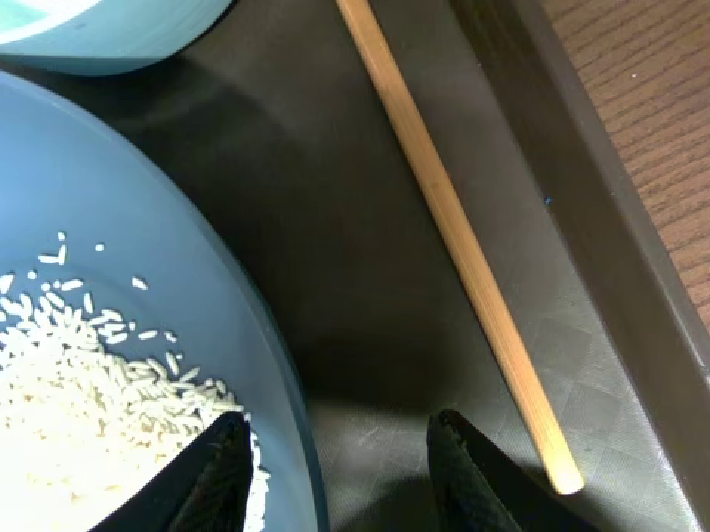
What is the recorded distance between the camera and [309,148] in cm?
13.0

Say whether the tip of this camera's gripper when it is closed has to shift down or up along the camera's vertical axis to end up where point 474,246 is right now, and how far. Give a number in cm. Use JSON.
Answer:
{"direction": "up", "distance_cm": 3.9}

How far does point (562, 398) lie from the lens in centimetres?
12.1

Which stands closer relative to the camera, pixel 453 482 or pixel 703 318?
pixel 453 482

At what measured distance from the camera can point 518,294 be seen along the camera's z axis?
122 millimetres

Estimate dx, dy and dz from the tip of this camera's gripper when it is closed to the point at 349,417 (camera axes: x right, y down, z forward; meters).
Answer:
(0.004, 0.007, 0.033)

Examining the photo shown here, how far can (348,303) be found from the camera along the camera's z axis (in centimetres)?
12.9

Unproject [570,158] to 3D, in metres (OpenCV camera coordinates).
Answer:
(0.052, -0.026, 0.118)

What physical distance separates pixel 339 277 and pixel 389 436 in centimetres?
4.4

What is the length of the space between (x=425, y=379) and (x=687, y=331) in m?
0.06

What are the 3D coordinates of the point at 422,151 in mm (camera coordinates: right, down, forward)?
(17, -29, 124)

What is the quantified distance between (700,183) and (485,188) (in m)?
0.05

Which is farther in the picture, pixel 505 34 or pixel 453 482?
pixel 505 34

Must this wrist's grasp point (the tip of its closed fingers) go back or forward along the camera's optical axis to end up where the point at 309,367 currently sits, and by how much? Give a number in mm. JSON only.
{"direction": "forward", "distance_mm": 35}

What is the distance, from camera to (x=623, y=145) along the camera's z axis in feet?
0.40

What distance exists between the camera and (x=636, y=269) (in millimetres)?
117

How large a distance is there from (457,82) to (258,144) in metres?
0.06

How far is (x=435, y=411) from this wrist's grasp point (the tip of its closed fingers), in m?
0.04

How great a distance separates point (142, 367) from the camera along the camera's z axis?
130 millimetres

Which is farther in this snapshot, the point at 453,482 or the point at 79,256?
the point at 79,256

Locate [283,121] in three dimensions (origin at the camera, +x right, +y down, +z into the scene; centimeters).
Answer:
(-2.0, -4.0, 13.1)

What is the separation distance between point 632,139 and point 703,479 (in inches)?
3.30

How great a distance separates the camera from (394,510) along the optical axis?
126mm

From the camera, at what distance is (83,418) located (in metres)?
0.13
